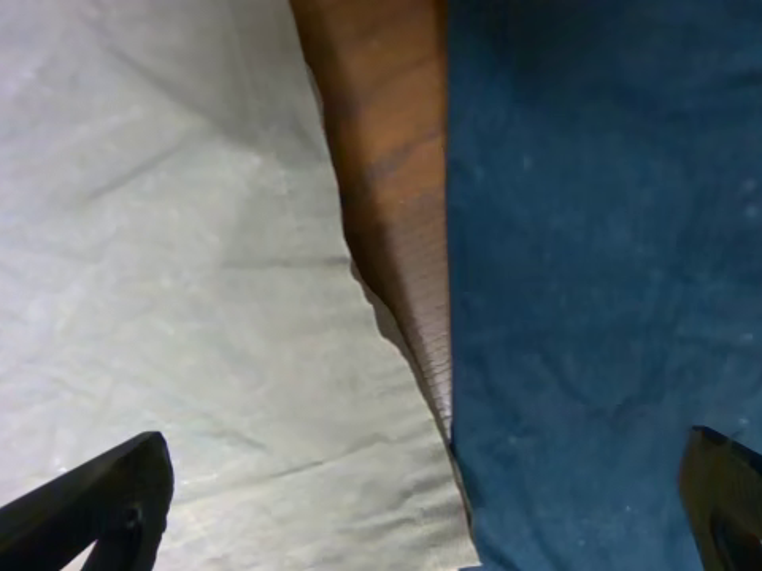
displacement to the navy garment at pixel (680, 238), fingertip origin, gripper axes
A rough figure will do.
right 95 millimetres, up 8 millimetres, forward 108 millimetres
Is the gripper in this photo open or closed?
The gripper is open, with its two dark fingers wide apart.
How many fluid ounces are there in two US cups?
There are 16 US fluid ounces in two US cups.
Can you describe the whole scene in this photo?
Two pieces of fabric, one pale and slightly wrinkled on the left and one dark blue on the right, lie on a brown wooden surface. A wedge of the wood shows between them, narrowing toward the bottom. Dark gripper fingers reach in from the lower left and lower right corners.
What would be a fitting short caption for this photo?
Pale and blue fabrics on a wooden surface
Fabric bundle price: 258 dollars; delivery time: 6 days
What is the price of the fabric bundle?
The fabric bundle costs 258 dollars.
